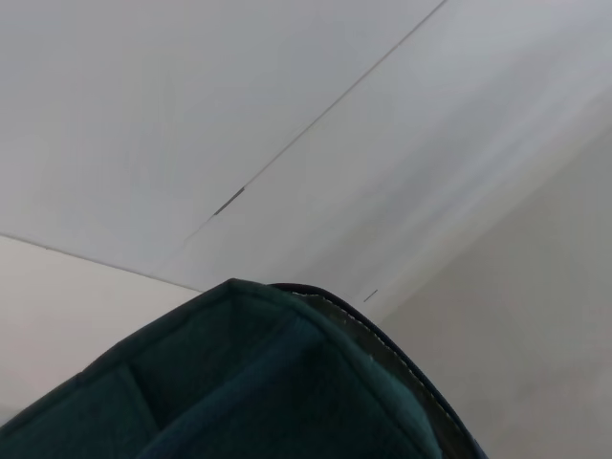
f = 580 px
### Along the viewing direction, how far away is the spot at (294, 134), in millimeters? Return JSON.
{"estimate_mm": 603}

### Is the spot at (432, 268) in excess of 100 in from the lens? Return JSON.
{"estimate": false}

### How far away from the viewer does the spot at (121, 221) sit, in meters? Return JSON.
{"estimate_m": 0.540}

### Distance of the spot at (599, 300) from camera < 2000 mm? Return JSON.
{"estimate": true}

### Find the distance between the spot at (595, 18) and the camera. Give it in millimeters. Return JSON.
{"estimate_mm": 878}

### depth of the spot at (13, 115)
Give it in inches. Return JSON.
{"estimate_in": 15.1}

